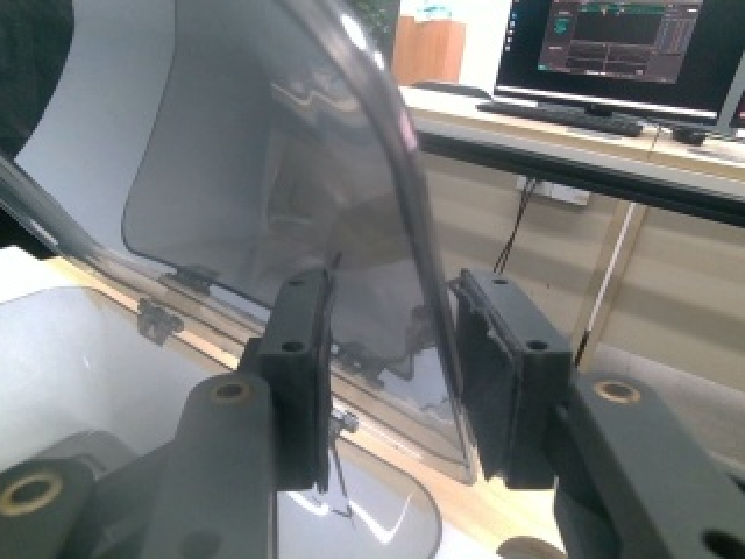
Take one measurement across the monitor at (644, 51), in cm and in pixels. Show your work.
Real size: about 59.2 cm
Edge pixels: (506, 34), (739, 63)
Apparent size = sqrt((739 - 506)^2 + (63 - 34)^2) = 235 px
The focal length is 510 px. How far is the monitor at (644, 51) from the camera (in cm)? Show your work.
Depth = focal length * real size / apparent size = 510 * 59.2 / 235 = 128.5 cm
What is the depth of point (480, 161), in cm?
94.3
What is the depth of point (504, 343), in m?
0.077
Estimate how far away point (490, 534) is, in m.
0.296
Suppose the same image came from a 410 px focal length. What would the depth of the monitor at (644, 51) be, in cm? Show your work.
Depth = focal length * real size / apparent size = 410 * 59.2 / 235 = 103.3 cm
